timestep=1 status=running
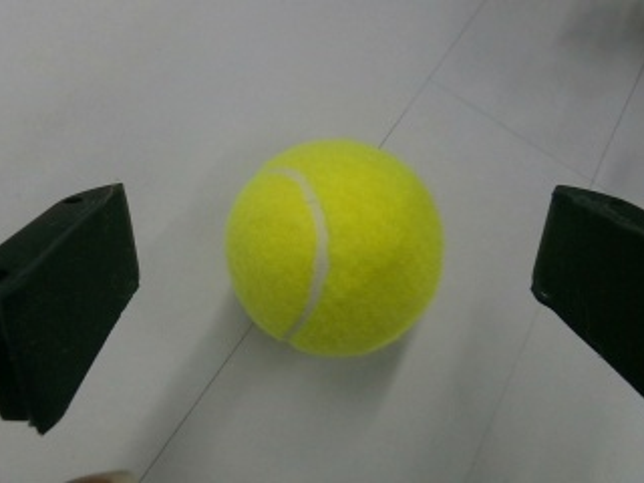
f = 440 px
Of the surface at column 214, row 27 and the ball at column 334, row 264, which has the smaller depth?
The ball at column 334, row 264.
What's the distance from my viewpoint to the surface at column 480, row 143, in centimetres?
~20.9 centimetres.
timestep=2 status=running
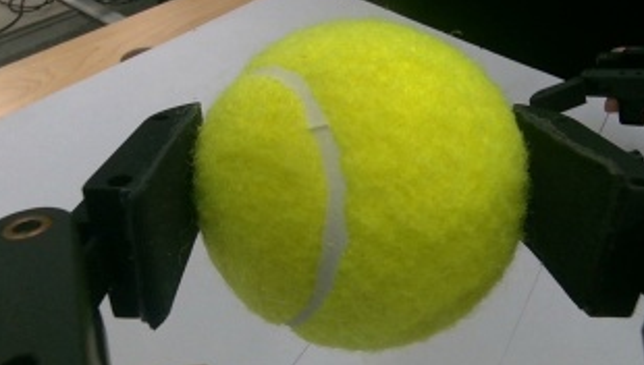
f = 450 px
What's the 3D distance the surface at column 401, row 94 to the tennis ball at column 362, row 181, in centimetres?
~1.8 centimetres.
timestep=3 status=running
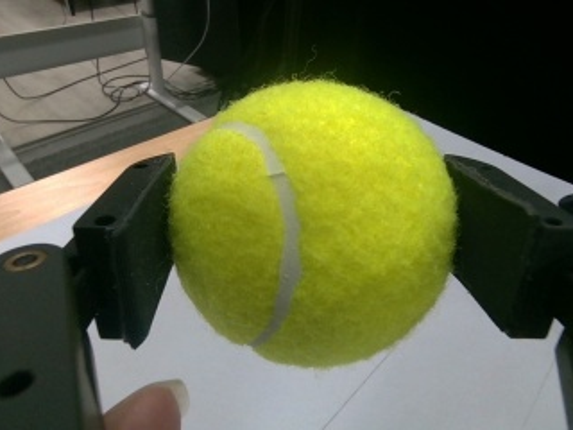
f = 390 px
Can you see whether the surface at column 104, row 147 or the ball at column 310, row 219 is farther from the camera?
The surface at column 104, row 147.
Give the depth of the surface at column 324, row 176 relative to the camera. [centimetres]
~8.2 centimetres.
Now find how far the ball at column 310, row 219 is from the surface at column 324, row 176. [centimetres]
~1.0 centimetres.
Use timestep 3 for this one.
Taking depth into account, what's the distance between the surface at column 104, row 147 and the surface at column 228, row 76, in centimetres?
~70.4 centimetres.
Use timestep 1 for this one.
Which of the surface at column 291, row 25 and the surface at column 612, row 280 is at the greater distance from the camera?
The surface at column 291, row 25.
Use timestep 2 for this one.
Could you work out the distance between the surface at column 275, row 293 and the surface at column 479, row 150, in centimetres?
~4.9 centimetres.
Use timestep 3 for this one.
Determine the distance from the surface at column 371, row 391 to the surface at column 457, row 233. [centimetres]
~20.6 centimetres.
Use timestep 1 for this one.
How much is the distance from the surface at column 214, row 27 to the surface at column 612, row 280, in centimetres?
~19.8 centimetres.
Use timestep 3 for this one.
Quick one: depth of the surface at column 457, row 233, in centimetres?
~9.9 centimetres.
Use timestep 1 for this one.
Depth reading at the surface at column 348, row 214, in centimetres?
~10.8 centimetres.
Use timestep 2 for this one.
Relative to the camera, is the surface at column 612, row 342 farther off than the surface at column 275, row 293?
Yep.
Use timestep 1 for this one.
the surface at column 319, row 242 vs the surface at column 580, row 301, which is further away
The surface at column 319, row 242.
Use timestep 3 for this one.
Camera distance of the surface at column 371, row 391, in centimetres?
~26.8 centimetres.
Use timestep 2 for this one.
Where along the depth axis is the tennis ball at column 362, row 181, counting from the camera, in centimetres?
~8.1 centimetres.
